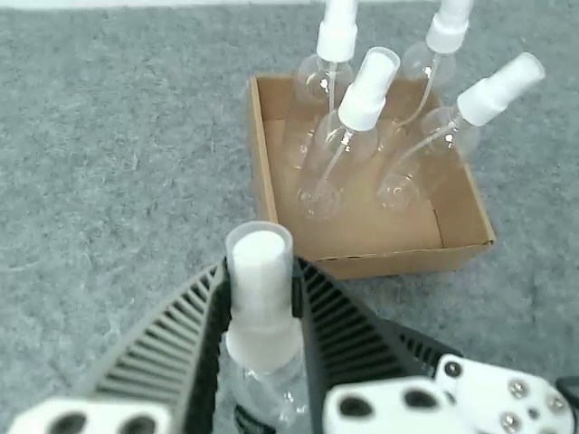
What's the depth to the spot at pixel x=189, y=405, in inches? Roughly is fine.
Somewhere near 3 in.
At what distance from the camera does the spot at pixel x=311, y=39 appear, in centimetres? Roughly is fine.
Its depth is about 45 cm.
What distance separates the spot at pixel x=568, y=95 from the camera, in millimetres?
It's roughly 463 mm from the lens.
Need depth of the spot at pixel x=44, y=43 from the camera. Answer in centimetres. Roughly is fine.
The camera is 41 cm from the spot at pixel x=44, y=43.
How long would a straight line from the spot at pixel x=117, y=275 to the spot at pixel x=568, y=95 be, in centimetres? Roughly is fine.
Best guess: 51 cm.
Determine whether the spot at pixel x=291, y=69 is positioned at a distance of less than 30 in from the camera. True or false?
true
